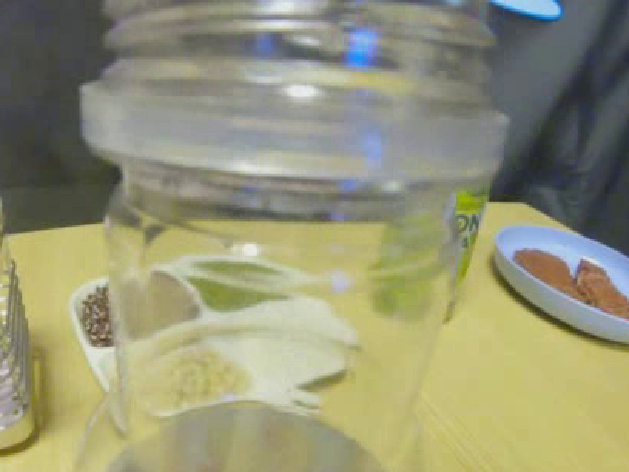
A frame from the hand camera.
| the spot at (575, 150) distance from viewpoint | 83.2 cm |
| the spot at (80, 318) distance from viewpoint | 27.4 cm |
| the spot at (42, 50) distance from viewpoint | 47.7 cm |
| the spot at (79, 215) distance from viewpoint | 56.3 cm |
